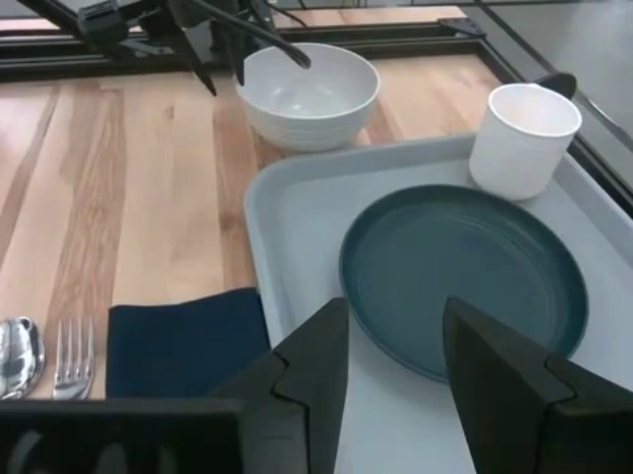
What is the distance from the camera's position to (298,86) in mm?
516

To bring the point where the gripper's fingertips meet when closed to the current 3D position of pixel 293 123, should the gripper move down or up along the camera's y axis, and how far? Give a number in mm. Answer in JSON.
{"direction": "up", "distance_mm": 128}

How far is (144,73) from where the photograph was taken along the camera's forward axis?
23.38 inches

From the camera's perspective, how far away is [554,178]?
17.96 inches

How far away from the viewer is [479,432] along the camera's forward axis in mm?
80

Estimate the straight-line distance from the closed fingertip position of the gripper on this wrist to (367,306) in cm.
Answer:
23.4

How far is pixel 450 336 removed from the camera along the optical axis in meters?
0.10

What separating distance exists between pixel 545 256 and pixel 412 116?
261mm

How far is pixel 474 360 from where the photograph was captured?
8.2 cm

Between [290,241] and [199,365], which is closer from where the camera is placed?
[199,365]

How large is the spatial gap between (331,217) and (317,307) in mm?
101

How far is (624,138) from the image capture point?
2096 millimetres

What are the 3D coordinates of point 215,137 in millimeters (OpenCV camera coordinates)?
(-114, -114, 505)

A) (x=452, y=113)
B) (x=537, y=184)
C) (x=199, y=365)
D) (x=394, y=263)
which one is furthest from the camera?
(x=452, y=113)

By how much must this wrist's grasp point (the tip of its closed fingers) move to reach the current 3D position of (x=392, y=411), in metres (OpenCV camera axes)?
(0.032, 0.103, 0.188)

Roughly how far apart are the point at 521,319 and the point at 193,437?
13.78 inches

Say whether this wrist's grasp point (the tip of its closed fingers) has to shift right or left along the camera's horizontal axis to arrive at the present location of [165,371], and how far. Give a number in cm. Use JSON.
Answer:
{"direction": "left", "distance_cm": 12.5}

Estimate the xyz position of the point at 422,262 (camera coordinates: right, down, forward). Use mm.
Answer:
(93, 22, 370)

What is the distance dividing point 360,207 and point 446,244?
0.09 m

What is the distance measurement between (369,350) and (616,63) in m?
3.22

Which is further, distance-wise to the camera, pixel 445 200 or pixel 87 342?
pixel 445 200

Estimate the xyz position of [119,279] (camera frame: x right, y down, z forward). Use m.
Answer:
(-0.163, 0.036, 0.373)

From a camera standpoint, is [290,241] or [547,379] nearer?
[547,379]

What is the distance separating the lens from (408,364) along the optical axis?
0.956 feet

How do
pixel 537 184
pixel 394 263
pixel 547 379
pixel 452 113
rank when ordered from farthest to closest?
pixel 452 113 > pixel 537 184 > pixel 394 263 > pixel 547 379

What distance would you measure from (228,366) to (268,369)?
0.26 meters

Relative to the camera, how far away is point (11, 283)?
0.37 meters
